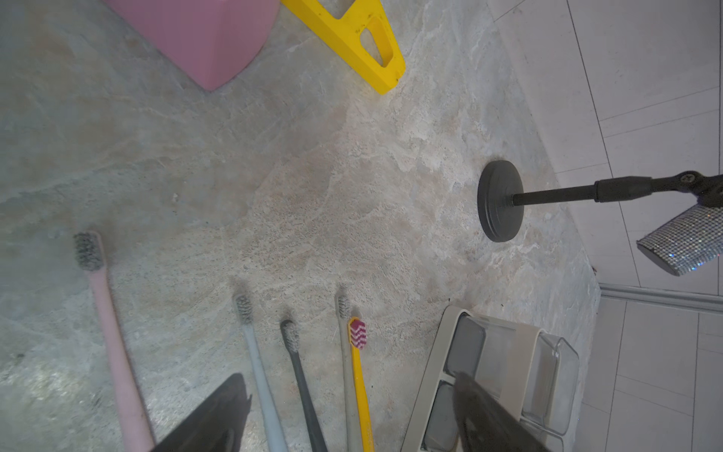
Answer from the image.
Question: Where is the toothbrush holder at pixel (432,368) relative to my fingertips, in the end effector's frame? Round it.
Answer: It's 9cm to the right, 16cm down and 13cm forward.

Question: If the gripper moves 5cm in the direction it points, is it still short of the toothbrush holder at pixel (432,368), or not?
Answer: yes

